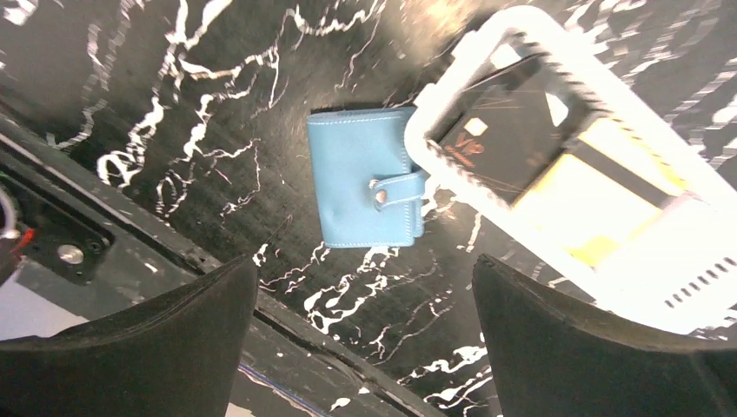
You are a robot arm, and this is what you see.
[INFO] lens-to-surface at (422, 373) distance: 382 mm
[INFO] camera-to-surface at (407, 240) distance: 299 mm
[INFO] depth to the surface at (532, 60): 238 mm
[INFO] the surface at (516, 214) depth: 281 mm
[INFO] distance the surface at (422, 373) to the surface at (164, 227): 283 mm
[INFO] nearer item, the surface at (250, 181) vs the surface at (272, 26): The surface at (272, 26)
[INFO] the surface at (164, 227) range from camera: 327 mm
[INFO] straight-line distance the surface at (407, 240) to the surface at (516, 214): 85 mm
